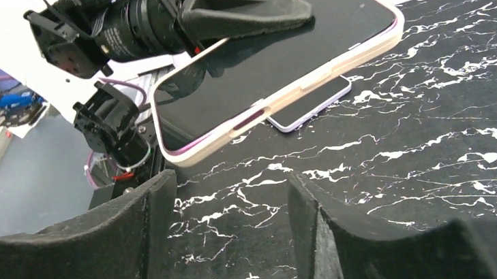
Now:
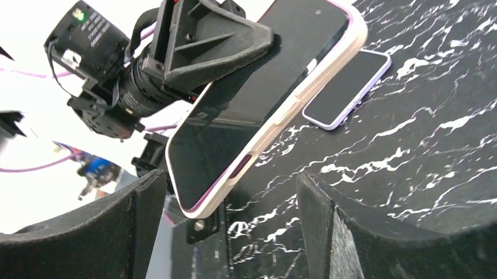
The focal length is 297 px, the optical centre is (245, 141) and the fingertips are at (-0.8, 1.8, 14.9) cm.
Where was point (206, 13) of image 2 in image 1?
out of view
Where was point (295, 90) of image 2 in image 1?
[329, 62]
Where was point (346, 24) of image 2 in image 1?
[391, 21]
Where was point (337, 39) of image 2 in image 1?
[380, 30]
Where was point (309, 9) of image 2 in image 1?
[352, 1]
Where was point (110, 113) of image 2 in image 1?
[81, 44]
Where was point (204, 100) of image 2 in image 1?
[215, 53]
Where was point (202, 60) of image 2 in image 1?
[230, 12]
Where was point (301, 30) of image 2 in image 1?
[340, 16]
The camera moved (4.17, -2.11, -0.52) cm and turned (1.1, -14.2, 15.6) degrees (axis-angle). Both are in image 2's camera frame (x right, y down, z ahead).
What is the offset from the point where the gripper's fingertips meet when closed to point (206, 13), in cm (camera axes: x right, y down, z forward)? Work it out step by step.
Match in image 1: out of view, so can't triangulate
Depth ≈ 22.1 cm
Right of the camera = (x - centre x) × depth / focal length = (206 - 245) × 22.1 / 297 = -2.9 cm
Down from the camera = (y - centre y) × depth / focal length = (13 - 141) × 22.1 / 297 = -9.5 cm
From the fingertips = (right, down, depth) - fingertips = (-2.9, -9.5, 22.1) - (-0.8, 1.8, 14.9) = (-2.1, -11.3, 7.2) cm
Between the fingers? no
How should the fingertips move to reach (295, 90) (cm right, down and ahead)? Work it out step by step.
Match in image 1: (329, 62)
Lens distortion: small
With the camera's turn undone = (329, 62) rotated by (-1.1, 14.2, -15.6) degrees = (387, 29)
Shift in x = 387 - 295 = 92 px
Pixels from centre = 387 - 245 = 142 px
Depth = (focal length × move right - pixels from centre × move ahead) / shift = (297 × 4.17 - 142 × (-0.52)) / 92 = (1238.49 - (-73.84)) / 92 = 1312.33 / 92 = 14.3 cm
Right of the camera = (x - centre x) × depth / focal length = (295 - 245) × 14.3 / 297 = 2.4 cm
Down from the camera = (y - centre y) × depth / focal length = (90 - 141) × 14.3 / 297 = -2.5 cm
From the fingertips = (right, down, depth) - fingertips = (2.4, -2.5, 14.3) - (-0.8, 1.8, 14.9) = (3.2, -4.3, -0.6) cm
Between the fingers? no
